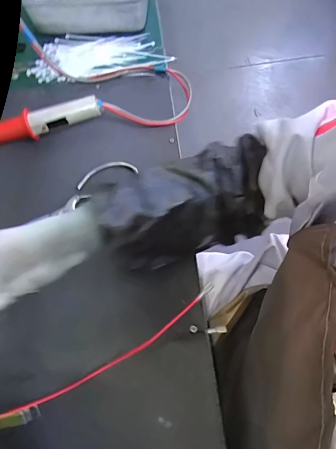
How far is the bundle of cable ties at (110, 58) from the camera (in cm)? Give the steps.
Edges: (26, 72), (176, 58)
Physical size ~ 26.9 cm
Apparent size = sqrt((176 - 26)**2 + (72 - 58)**2) = 151 px
Focal length ~ 320 px
Depth = focal length * physical size / apparent size = 320 * 26.9 / 151 = 57.0 cm
